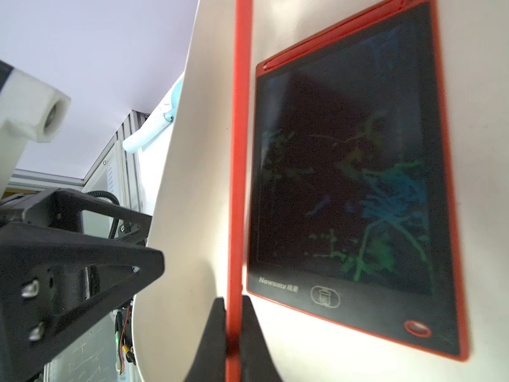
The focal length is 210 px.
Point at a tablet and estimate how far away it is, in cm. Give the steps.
Position in the image: (355, 258)
Endpoints: (330, 28), (358, 330)
Span in the image = √((358 − 330)² + (330 − 28)²) = 303 px
Physical span ≈ 21.5 cm
Depth = focal length × physical span ÷ span in the image = 210 × 21.5 ÷ 303 = 14.9 cm
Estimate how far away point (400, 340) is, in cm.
13.0
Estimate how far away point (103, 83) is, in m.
0.379
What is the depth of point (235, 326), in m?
0.072
